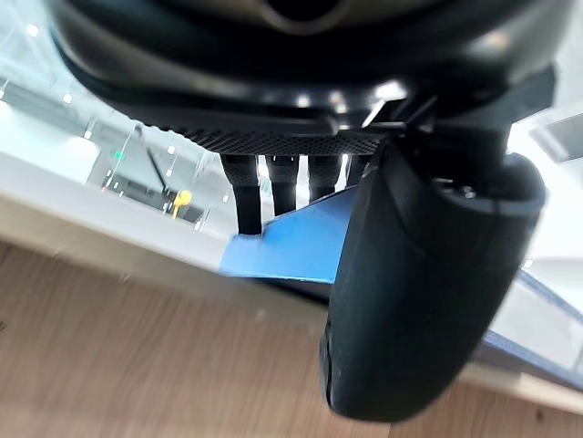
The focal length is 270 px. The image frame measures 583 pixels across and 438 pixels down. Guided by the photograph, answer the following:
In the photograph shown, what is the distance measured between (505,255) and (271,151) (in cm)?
6.4

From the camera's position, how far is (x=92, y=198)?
143mm

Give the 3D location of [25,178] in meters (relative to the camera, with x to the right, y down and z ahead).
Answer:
(-0.178, -0.034, 0.172)

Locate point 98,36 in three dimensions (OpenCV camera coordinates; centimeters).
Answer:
(-3.2, -3.1, 4.2)

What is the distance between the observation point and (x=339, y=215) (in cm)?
9.3

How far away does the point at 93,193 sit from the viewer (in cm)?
14.8

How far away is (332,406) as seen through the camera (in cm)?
7.8

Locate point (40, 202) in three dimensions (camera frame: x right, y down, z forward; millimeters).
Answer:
(-117, -13, 120)

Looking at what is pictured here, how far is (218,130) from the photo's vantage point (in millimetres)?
61

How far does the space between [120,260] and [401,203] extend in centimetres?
13.4

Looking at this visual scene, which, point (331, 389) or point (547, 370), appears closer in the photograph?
point (331, 389)

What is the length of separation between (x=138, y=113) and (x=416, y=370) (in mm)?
80

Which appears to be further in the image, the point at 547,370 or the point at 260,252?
the point at 547,370

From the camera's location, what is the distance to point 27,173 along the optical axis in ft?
0.58

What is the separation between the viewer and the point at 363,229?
5.7 cm

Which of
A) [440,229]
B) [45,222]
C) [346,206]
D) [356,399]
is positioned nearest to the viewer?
[440,229]

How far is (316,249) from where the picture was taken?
101mm

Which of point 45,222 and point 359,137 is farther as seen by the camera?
point 45,222

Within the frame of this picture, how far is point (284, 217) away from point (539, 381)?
34.7cm

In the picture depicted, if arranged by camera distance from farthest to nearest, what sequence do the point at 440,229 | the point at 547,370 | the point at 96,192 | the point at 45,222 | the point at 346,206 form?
the point at 547,370 > the point at 96,192 > the point at 45,222 > the point at 346,206 > the point at 440,229

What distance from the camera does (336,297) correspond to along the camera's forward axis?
0.07m

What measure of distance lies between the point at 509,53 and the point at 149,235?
151 mm

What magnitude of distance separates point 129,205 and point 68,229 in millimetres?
36
